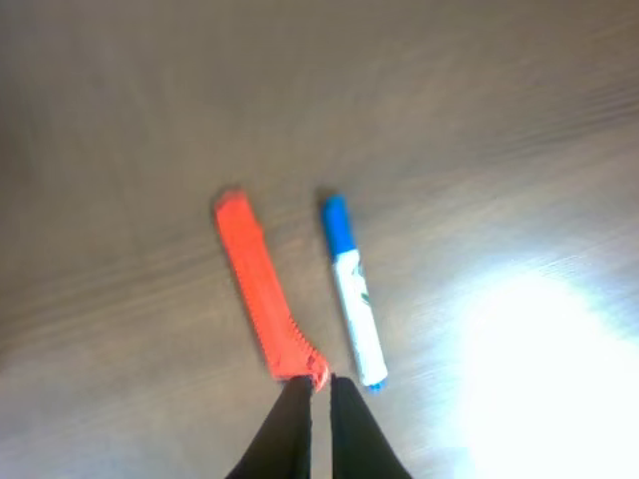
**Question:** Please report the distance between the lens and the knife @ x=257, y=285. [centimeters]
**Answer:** 28.6

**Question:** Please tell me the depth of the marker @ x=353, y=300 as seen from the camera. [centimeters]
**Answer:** 29.1

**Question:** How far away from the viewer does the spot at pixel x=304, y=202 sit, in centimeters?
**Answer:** 29.4

